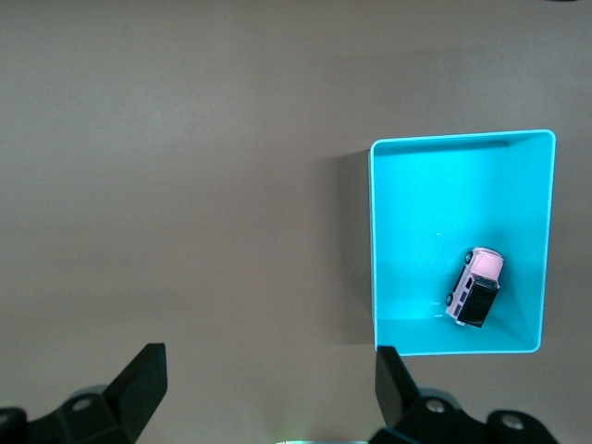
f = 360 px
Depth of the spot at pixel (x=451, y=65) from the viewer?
20.1 inches
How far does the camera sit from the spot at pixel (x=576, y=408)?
23.3 inches
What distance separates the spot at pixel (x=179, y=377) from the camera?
25.1 inches
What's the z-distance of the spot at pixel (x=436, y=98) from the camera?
20.5 inches
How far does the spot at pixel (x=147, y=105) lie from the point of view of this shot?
21.6 inches
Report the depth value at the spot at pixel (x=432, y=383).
23.9 inches
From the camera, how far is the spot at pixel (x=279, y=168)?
21.9 inches
